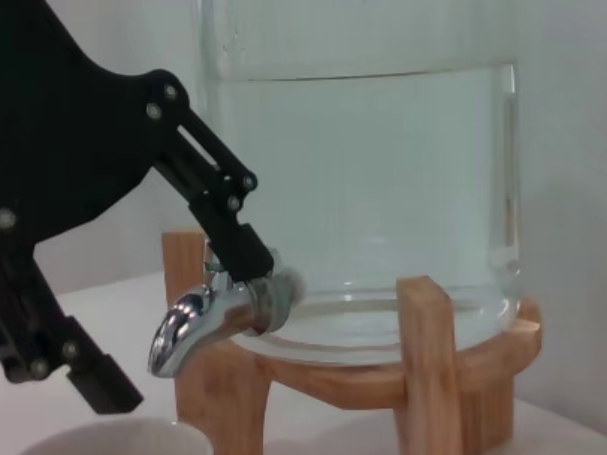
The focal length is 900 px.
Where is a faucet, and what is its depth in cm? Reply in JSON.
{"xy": [214, 315], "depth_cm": 38.3}
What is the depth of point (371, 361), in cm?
39.4
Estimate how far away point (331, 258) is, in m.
0.392
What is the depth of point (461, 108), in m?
0.390
